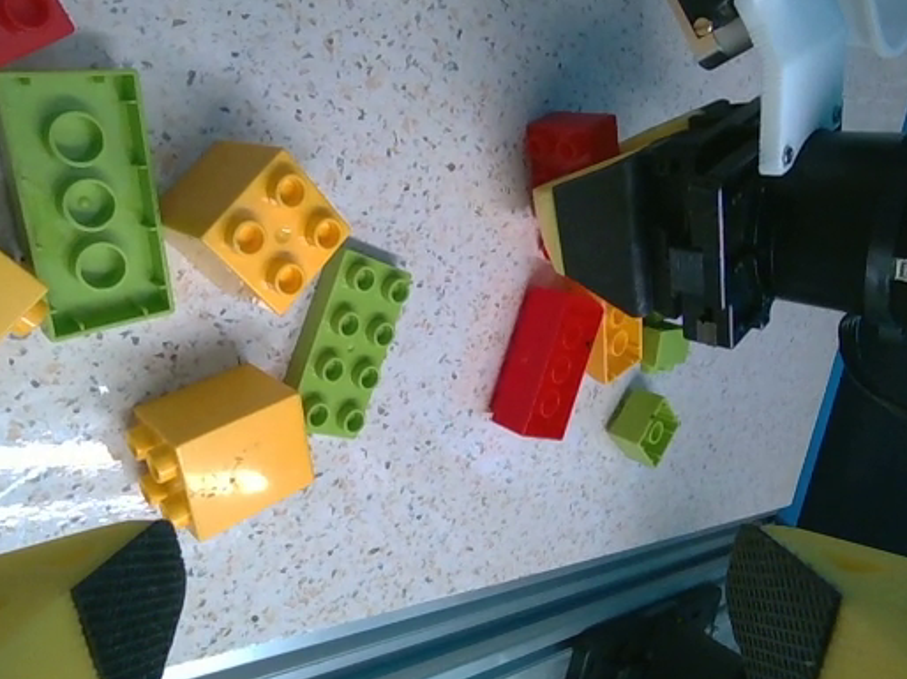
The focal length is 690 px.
From the jaws, how far left or right is the orange cube in centimeters? Left by 6.4 centimeters.
Gripper pointing at the green brick located at (x=348, y=344) with under 3 centimeters of offset from its axis? No.
In the left-right direction, how far is the long red brick located at (x=551, y=360) from the fingers in centimeters? Right by 4.1 centimeters.
What is the depth gap between the gripper fingertips and the orange cube, along the approach direction only in centimeters? Around 8.0 centimeters.
Teleop check — nudging the hand 26 centimeters forward, would it still be short of the green brick located at (x=348, y=344)? No.
